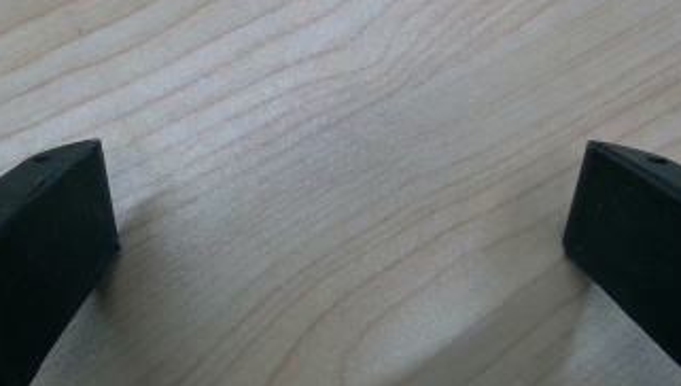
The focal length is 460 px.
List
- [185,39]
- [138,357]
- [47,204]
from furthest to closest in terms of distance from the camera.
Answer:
1. [185,39]
2. [138,357]
3. [47,204]

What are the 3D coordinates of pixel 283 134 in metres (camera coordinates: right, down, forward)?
(-0.014, -0.014, 0.107)

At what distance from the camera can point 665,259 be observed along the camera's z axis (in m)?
0.067

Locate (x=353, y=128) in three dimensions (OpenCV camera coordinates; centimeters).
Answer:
(0.3, -1.5, 10.9)

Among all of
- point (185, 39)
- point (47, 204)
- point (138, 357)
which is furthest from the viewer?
point (185, 39)

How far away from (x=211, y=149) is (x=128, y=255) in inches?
1.15

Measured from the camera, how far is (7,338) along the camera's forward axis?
0.189 ft

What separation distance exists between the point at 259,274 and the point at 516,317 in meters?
0.054

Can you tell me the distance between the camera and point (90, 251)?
76 mm

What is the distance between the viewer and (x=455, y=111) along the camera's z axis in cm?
11.3

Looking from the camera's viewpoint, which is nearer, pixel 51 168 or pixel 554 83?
pixel 51 168

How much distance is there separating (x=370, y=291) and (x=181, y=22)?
0.082m

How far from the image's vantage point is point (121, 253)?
9.5 centimetres

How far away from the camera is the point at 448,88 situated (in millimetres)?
115

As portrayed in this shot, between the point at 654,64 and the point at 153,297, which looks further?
the point at 654,64

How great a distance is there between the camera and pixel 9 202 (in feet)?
0.196

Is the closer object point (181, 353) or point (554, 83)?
point (181, 353)

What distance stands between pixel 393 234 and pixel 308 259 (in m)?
0.019

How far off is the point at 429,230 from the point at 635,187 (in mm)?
41

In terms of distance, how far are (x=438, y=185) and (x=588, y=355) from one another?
0.147 feet

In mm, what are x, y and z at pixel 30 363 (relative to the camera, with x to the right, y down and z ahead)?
(-43, 24, 62)

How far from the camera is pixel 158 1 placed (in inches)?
4.56

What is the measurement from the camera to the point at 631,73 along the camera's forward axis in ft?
0.395
